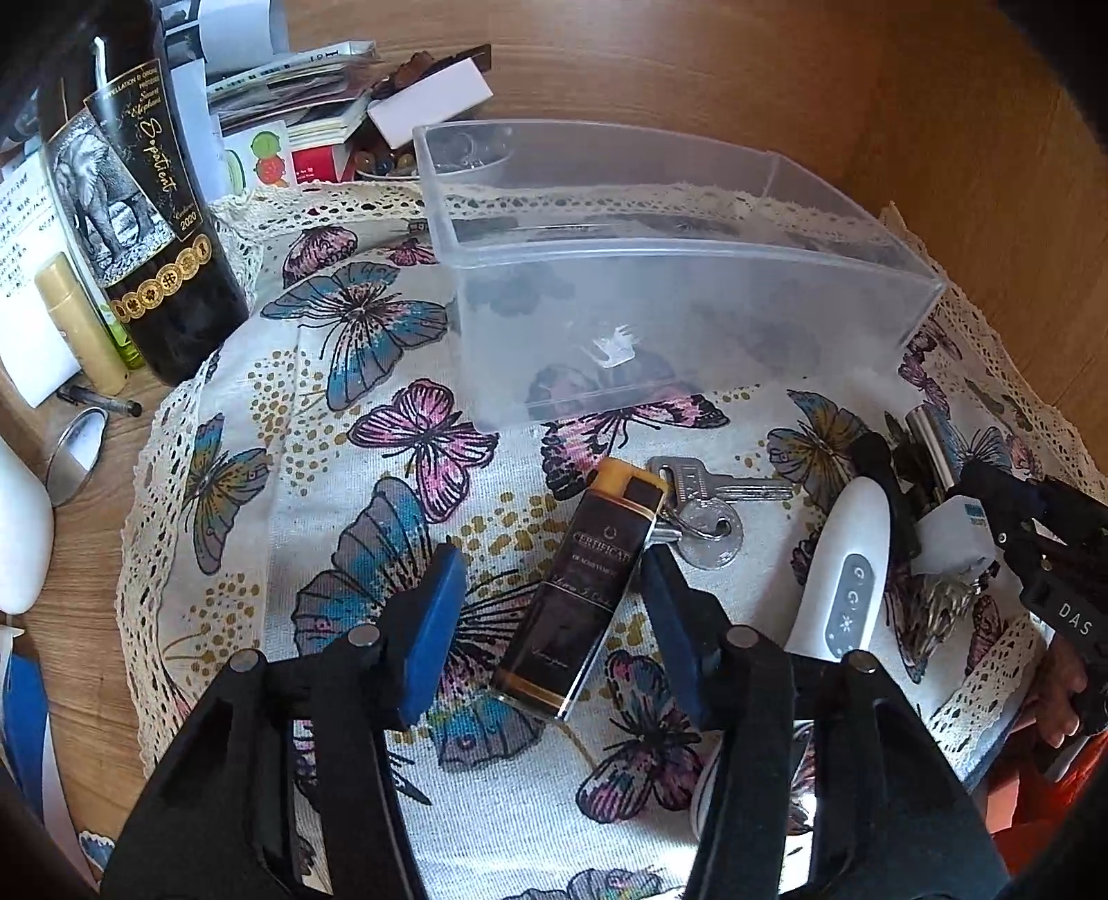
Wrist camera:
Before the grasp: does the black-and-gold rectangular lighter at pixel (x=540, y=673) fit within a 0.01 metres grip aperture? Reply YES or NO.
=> NO.
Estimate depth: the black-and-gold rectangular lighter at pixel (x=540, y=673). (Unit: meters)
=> 0.098
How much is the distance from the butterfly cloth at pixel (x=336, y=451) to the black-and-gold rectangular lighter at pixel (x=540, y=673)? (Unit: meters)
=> 0.101
